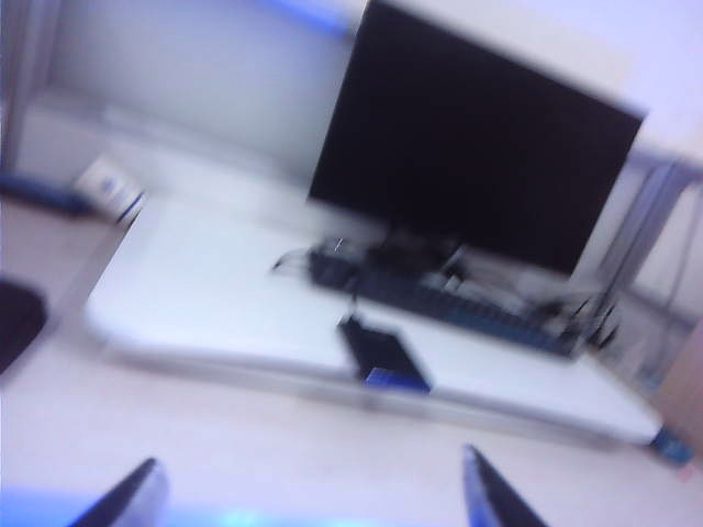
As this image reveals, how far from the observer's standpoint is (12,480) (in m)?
0.33

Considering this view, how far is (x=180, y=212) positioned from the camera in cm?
75.9

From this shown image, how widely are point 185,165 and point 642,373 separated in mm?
893

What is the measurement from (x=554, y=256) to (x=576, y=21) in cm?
45.4

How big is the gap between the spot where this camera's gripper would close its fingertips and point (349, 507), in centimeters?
35.9

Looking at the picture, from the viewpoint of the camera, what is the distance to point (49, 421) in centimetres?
38.2

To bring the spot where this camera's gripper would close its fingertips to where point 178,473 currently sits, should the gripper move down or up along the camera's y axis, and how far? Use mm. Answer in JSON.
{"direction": "down", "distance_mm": 121}

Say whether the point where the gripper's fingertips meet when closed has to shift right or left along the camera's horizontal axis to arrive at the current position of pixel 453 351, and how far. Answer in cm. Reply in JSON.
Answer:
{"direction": "right", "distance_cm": 12.8}

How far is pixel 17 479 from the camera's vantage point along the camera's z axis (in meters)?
0.33

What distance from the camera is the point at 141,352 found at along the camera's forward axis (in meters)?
0.47

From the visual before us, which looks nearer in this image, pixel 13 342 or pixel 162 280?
pixel 13 342

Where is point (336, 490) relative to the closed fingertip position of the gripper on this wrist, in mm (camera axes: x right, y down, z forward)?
(-11, 154, 331)

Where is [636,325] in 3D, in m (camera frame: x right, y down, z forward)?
(0.570, 0.126, 1.037)

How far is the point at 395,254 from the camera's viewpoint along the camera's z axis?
0.88m

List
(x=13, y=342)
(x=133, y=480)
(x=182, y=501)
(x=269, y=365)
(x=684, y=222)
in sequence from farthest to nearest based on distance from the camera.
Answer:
(x=684, y=222) > (x=269, y=365) > (x=13, y=342) > (x=182, y=501) > (x=133, y=480)

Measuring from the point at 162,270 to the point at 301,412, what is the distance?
8.67 inches

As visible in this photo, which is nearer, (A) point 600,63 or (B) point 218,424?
(B) point 218,424

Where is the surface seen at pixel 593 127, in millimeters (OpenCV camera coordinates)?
(406, -239, 874)

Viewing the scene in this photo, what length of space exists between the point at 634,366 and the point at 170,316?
0.81 metres

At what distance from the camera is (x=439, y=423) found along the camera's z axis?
0.59 metres

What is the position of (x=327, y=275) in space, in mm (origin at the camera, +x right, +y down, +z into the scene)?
(-46, 14, 688)

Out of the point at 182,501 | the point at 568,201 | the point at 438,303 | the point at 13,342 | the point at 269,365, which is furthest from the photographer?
the point at 568,201

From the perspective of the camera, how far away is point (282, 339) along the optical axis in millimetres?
510

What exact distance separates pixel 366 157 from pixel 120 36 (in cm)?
42.0

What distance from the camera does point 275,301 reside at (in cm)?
58.9

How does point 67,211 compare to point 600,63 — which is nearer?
point 67,211

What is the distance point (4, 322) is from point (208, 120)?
512mm
